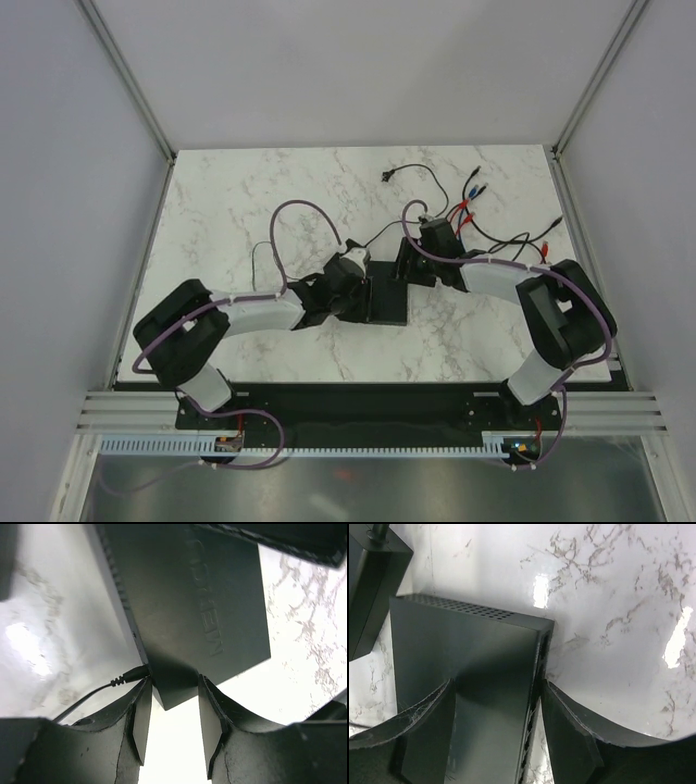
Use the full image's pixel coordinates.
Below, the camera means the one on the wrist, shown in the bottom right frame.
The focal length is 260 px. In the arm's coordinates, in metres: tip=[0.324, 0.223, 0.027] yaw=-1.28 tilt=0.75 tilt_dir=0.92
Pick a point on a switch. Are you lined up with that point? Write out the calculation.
Switch: pixel (482, 645)
Where the gripper would land, going straight down: (497, 687)
Gap right in the image ≈ -0.004 m
Gap up in the image ≈ 0.027 m
Image right, in the arm's axes = (cos(yaw), sin(yaw)) = (cos(-1.28), sin(-1.28)) = (0.287, -0.958)
Image up, in the arm's axes = (-sin(yaw), cos(yaw)) = (0.958, 0.287)
Move = gap right * image right + gap up * image up = -0.004 * (0.287, -0.958) + 0.027 * (0.958, 0.287) = (0.025, 0.012) m
Goal = tip + move = (0.324, 0.223) + (0.025, 0.012) = (0.349, 0.235) m
Length of the move = sqrt(0.025^2 + 0.012^2) = 0.028 m
Lined up (within 0.02 m)? 0.028 >= 0.02, so no
